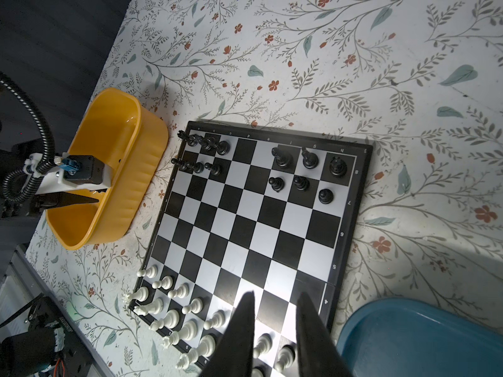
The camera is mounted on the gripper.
[request] If I want the fingers aimed exactly at the glossy black plastic pawn seen at column 310, row 159, how do I shift them without going forward?
[reply] 40 mm to the right / 6 mm up.
[request] Would a 300 mm advance of the TCP along its approach vector fall short of the board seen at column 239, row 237? True or false?
[reply] False.
[request] Which direction and how far sideways to align the fingertips with the board?
[reply] 43 mm to the left.
[request] Give the depth of the glossy black plastic pawn seen at column 310, row 159 relative to the camera.
[reply] Approximately 231 mm.
